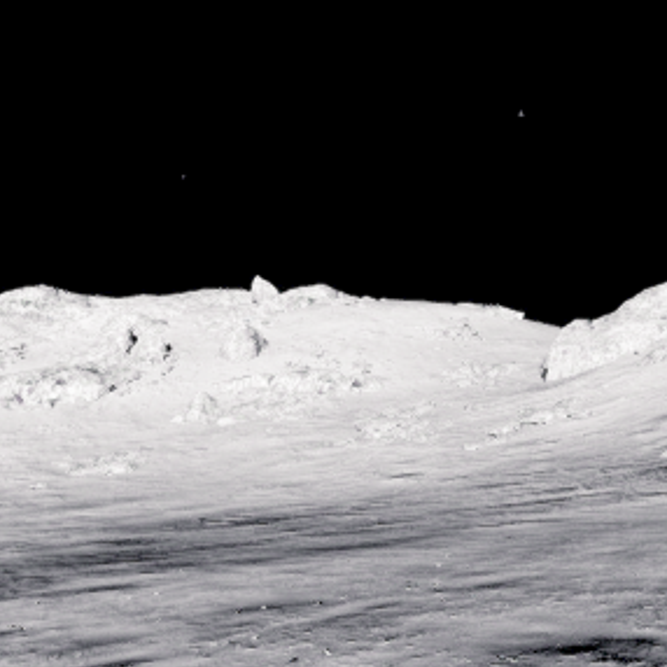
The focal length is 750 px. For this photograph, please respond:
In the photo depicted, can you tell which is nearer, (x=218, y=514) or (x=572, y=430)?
(x=218, y=514)

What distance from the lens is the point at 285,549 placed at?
15562 millimetres

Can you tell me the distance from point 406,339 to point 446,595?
51.3 metres

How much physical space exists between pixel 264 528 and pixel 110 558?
4.51m

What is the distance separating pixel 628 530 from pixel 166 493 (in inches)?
966

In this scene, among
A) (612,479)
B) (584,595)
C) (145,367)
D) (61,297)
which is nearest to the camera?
(584,595)

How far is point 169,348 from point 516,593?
5542 cm

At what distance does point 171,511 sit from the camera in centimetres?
2865

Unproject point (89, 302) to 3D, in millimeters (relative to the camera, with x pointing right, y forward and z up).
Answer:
(-21118, 73606, 3651)

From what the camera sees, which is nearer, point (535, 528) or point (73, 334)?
point (535, 528)

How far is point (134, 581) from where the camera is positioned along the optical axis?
12.8 metres

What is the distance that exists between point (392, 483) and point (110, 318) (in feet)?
148

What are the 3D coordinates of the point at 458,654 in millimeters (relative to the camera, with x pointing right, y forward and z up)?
(957, 5848, -2226)

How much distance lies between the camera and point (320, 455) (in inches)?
1520

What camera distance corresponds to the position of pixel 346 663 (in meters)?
6.06

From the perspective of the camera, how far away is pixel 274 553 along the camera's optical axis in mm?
14942

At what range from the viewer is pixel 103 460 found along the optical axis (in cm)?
4164

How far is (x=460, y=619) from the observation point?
6947mm

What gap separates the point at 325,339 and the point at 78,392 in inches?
675

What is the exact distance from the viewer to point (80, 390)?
5251 centimetres

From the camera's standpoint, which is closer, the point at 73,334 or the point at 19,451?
the point at 19,451

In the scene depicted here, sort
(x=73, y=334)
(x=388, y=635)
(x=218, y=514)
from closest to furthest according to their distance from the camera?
(x=388, y=635)
(x=218, y=514)
(x=73, y=334)

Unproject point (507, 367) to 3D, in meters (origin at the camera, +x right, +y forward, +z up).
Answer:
(11.68, 49.71, -2.12)
